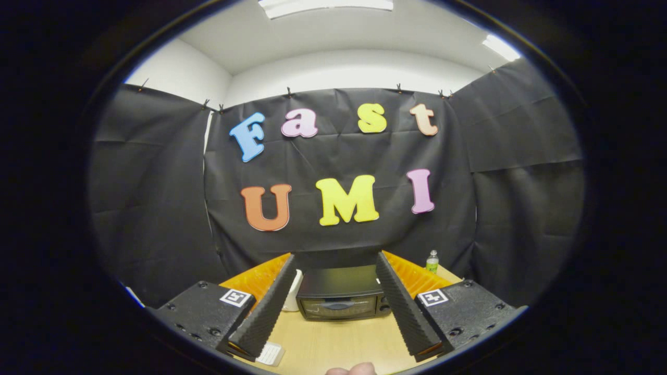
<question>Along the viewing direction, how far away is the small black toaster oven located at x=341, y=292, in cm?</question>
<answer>47.3 centimetres</answer>
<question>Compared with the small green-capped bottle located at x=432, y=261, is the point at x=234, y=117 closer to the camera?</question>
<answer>Nope</answer>
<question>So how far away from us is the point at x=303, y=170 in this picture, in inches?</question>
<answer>38.4 inches</answer>
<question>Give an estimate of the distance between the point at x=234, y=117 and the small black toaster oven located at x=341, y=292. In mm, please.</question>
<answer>1361 millimetres</answer>
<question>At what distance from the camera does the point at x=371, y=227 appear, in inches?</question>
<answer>37.8 inches</answer>
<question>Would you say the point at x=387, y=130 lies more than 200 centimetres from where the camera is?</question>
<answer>Nope</answer>
